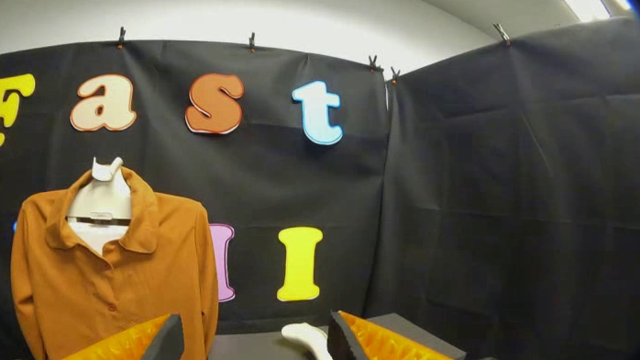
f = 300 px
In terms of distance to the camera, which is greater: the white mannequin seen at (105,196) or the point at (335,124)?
point at (335,124)
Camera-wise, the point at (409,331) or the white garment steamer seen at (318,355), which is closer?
white garment steamer seen at (318,355)
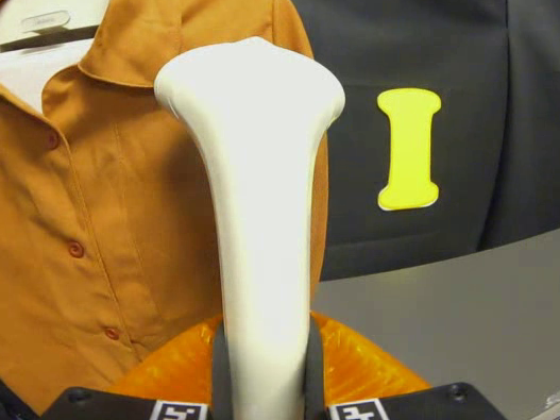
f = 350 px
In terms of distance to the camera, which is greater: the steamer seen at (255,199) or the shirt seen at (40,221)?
shirt
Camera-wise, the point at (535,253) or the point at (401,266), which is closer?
point at (535,253)
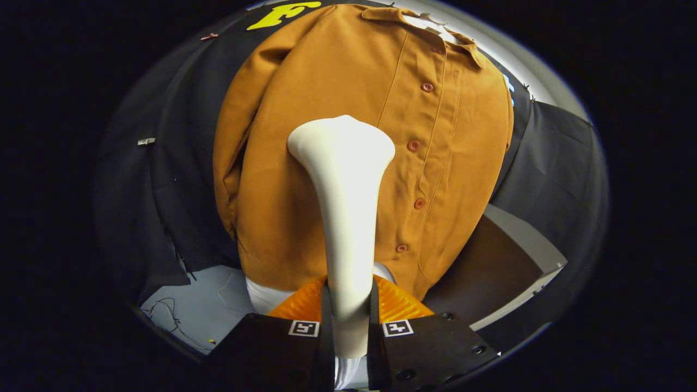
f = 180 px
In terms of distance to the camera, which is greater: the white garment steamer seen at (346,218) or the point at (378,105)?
point at (378,105)
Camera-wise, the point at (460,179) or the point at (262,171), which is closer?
point at (262,171)
